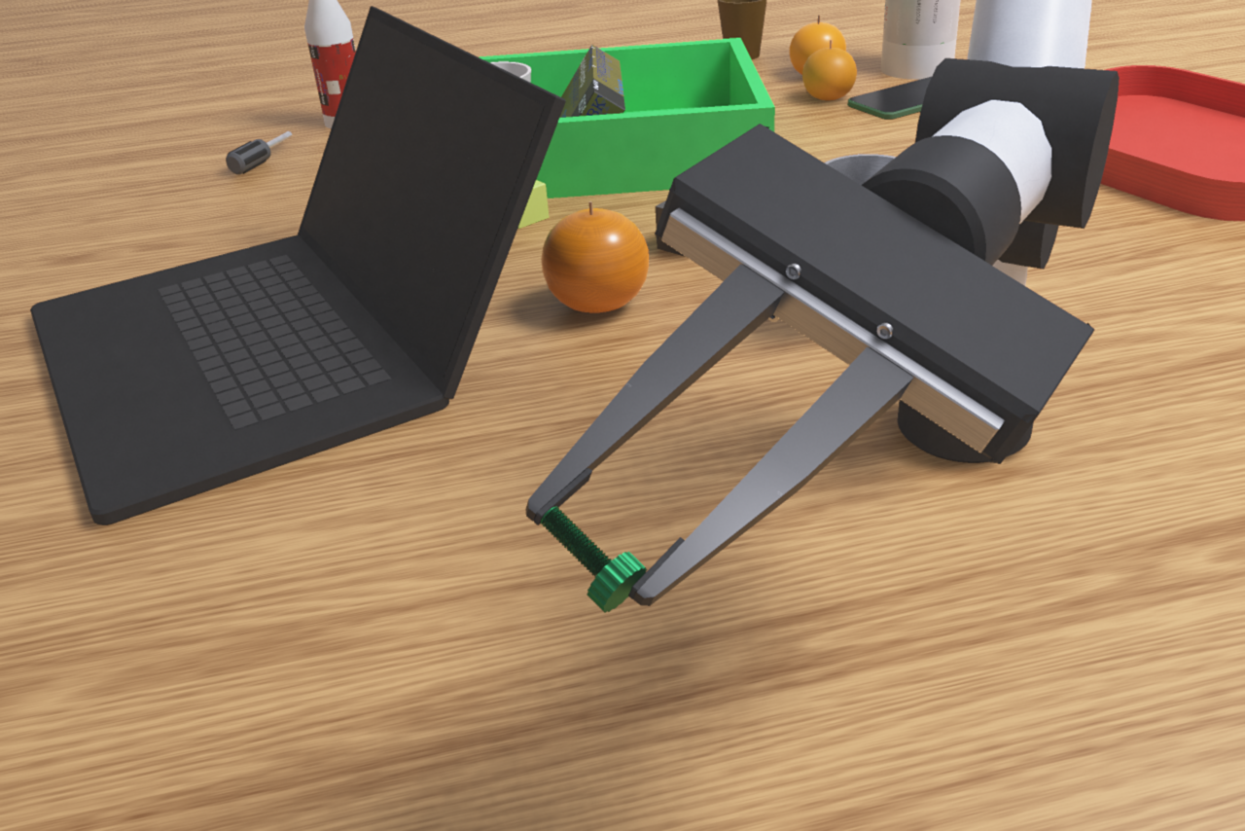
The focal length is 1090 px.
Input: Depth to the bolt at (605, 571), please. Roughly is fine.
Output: roughly 25 cm
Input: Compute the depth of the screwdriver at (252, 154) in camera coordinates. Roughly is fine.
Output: roughly 119 cm
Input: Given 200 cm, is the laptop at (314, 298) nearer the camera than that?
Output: yep
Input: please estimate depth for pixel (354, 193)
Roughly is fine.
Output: roughly 92 cm
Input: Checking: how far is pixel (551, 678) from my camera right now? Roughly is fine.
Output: roughly 54 cm
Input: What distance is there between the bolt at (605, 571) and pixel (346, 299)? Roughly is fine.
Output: roughly 69 cm
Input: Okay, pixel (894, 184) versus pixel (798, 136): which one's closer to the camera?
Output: pixel (894, 184)
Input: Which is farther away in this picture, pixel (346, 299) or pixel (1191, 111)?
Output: pixel (1191, 111)
